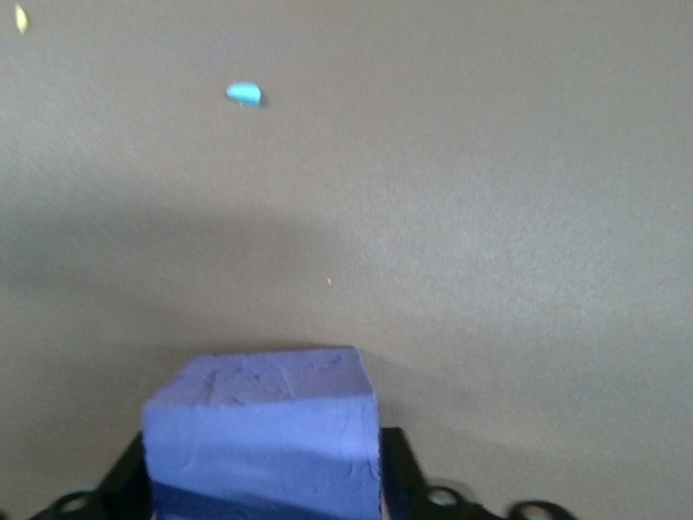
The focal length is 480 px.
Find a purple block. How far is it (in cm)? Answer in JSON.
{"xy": [260, 440], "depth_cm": 11.9}
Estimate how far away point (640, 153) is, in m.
0.18
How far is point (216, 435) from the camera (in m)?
0.12
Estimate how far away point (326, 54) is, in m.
0.18
